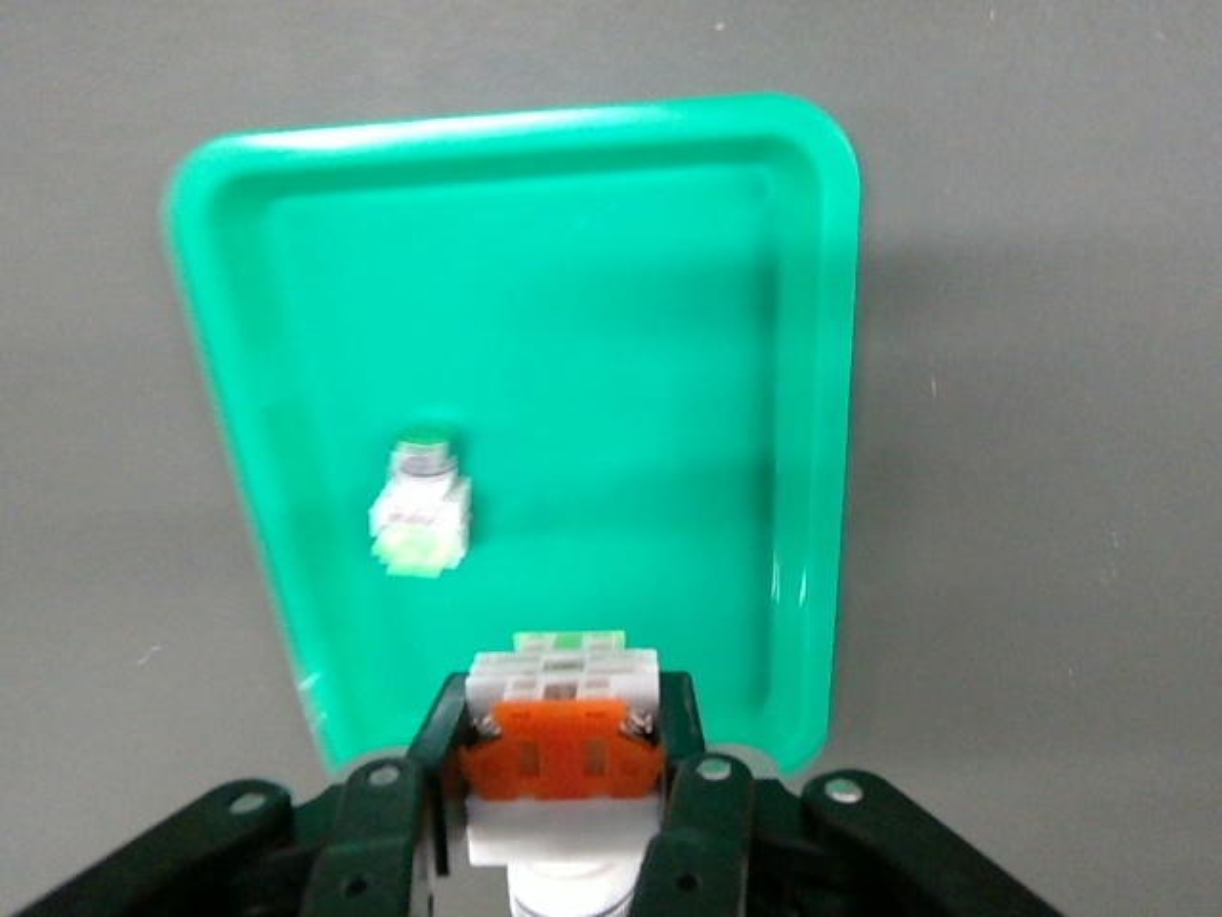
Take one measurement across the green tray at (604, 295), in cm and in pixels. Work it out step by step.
Actual span ≈ 26.5 cm
Edges: (224, 428), (844, 434)
Apparent span = sqrt((844 - 224)^2 + (434 - 428)^2) = 620 px
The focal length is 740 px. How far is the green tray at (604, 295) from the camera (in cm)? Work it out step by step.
Depth = focal length * actual span / apparent span = 740 * 26.5 / 620 = 31.6 cm
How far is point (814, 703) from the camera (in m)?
0.374
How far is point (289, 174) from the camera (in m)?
0.285
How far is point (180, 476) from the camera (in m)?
0.354
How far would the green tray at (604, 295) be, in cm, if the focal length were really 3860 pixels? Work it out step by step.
Depth = focal length * actual span / apparent span = 3860 * 26.5 / 620 = 165.0 cm
